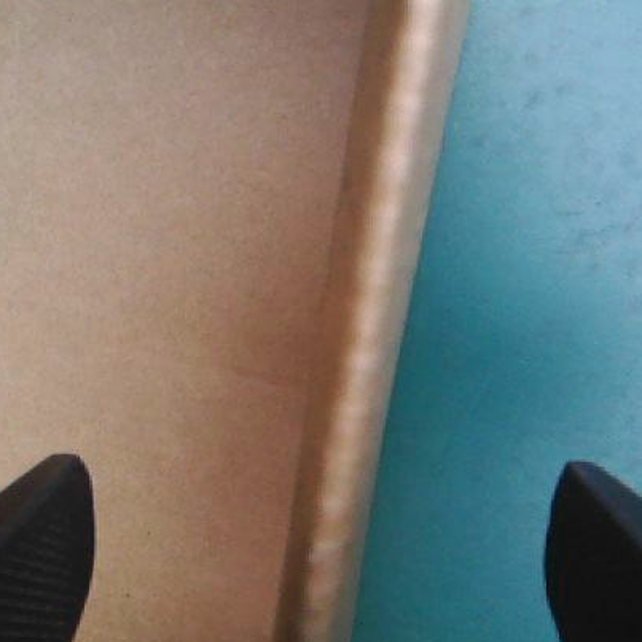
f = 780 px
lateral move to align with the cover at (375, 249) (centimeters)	1.2 right
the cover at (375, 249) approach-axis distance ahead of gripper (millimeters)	64
